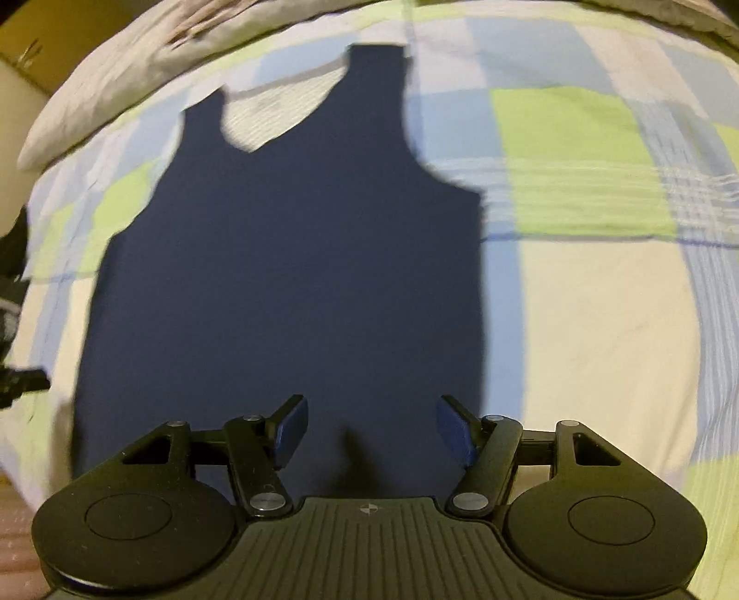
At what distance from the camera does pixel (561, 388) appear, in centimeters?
17.6
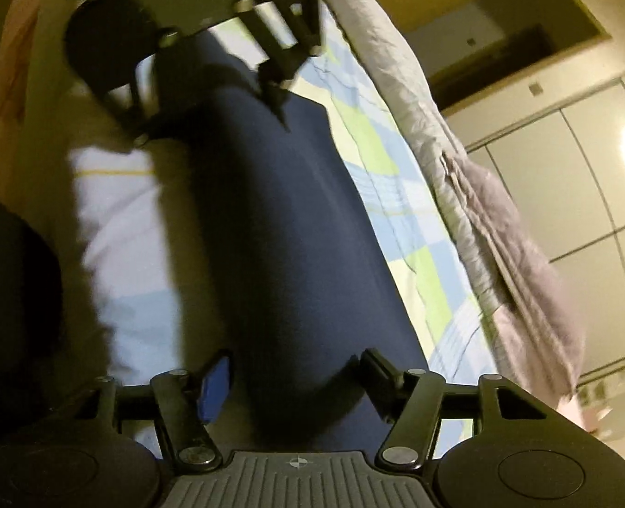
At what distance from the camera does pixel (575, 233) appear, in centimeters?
174.1
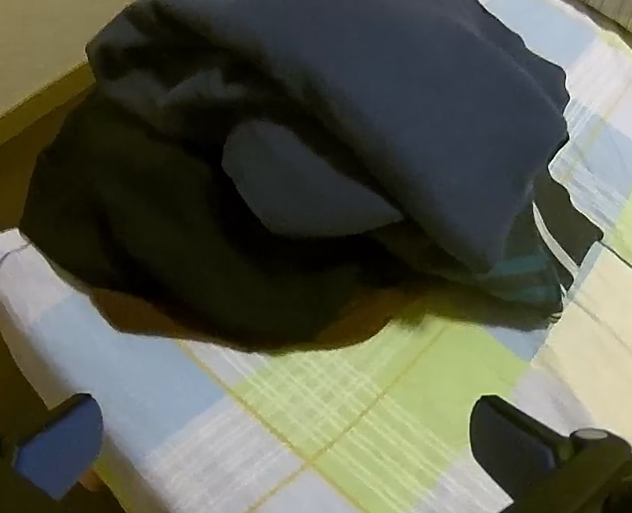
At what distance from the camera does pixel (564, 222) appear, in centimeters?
48.0
